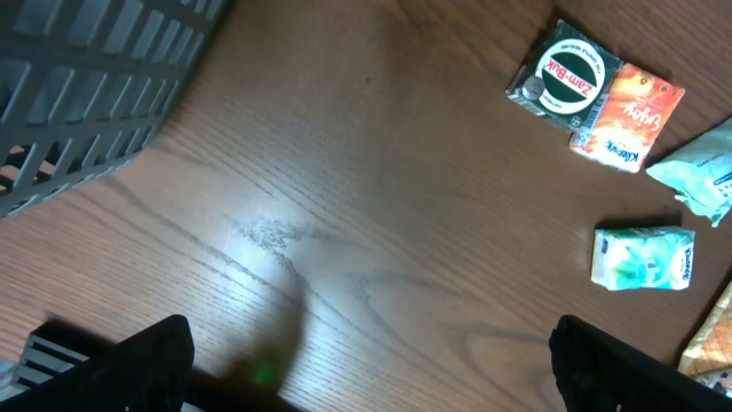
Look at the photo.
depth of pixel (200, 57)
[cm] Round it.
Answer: approximately 30 centimetres
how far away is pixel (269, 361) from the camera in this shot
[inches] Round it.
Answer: approximately 14 inches
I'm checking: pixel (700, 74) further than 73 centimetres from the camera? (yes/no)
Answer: no
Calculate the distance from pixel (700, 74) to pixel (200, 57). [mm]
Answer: approximately 418 millimetres
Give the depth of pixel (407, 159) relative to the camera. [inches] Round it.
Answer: approximately 13 inches
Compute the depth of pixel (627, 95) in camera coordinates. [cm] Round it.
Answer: approximately 29 centimetres
